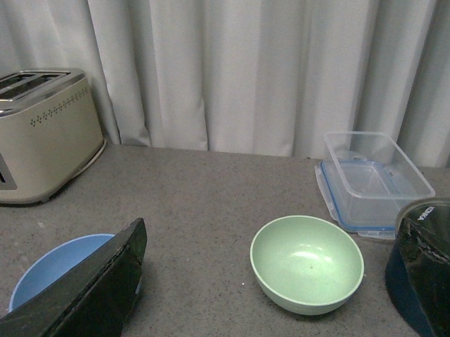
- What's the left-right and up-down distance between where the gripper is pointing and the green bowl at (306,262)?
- The move is 3.2 inches right and 10.4 inches down.
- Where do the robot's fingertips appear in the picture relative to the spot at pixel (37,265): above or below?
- In the picture, the robot's fingertips are above the spot at pixel (37,265).
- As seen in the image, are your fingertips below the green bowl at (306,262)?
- No.
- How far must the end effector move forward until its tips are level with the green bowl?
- 8.4 inches from the fingertips.
